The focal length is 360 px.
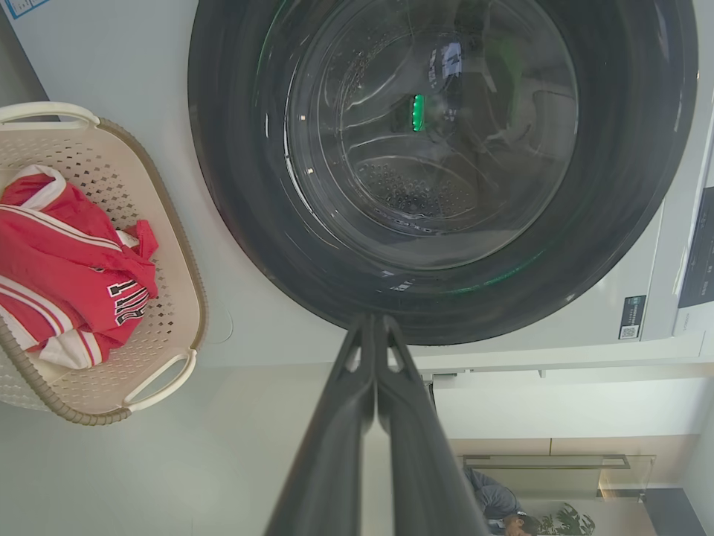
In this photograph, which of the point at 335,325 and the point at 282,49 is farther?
the point at 335,325

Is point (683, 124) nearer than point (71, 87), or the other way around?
point (683, 124)

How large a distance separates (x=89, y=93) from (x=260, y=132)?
186 mm

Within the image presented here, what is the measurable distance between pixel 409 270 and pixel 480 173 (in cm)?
14.4

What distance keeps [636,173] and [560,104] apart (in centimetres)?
10.3

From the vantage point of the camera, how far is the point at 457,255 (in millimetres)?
449

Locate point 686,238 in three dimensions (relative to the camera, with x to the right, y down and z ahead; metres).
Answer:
(0.384, -0.035, 0.402)

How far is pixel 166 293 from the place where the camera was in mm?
455

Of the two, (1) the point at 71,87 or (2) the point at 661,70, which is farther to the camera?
(1) the point at 71,87

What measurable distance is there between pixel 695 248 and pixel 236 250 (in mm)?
565

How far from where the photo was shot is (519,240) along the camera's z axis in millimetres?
410

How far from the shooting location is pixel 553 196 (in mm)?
384

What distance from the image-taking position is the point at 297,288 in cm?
45.4

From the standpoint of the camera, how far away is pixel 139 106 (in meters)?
0.402

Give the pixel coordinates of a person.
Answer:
(494,498)

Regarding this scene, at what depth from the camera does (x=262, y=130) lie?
39.9cm

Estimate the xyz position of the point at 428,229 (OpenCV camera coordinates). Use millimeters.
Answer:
(92, -48, 463)

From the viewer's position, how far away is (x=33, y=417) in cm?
41.8
